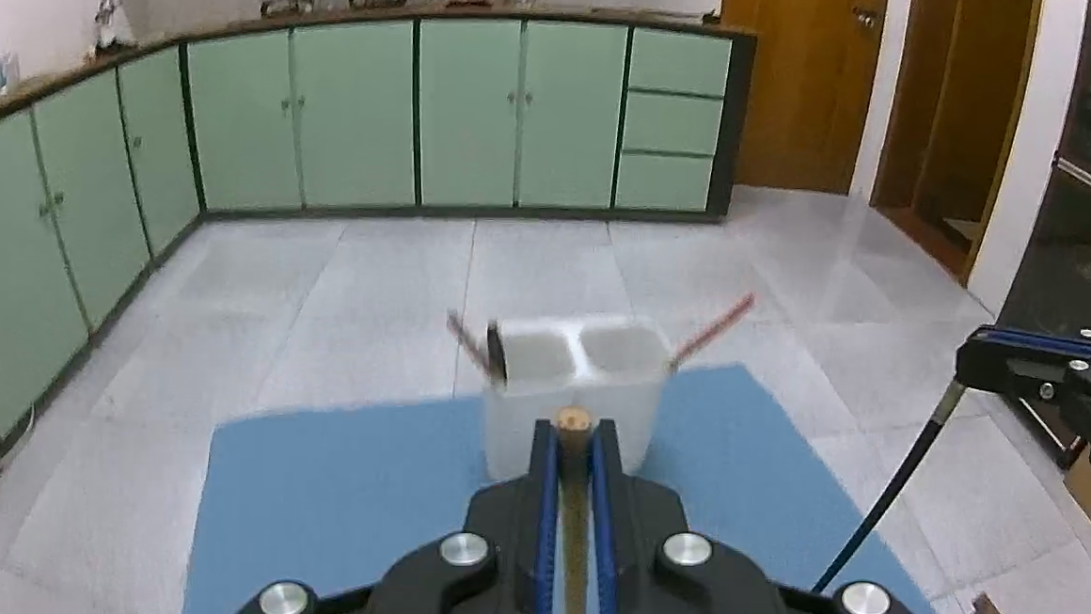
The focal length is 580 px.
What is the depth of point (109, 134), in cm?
131.0
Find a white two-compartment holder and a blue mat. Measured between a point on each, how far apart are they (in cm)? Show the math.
White two-compartment holder: pixel (574, 378), depth ≈ 42.2 cm
Blue mat: pixel (343, 492), depth ≈ 44.9 cm
Offset in the image plane ≈ 22.5 cm
Depth offset = 44.9 - 42.2 = 2.7 cm
Distance = sqrt(offset in the image plane^2 + depth offset^2) = sqrt(22.5^2 + 2.7^2) = 22.7 cm
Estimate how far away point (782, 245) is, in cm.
219.1
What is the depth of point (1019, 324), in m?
1.342
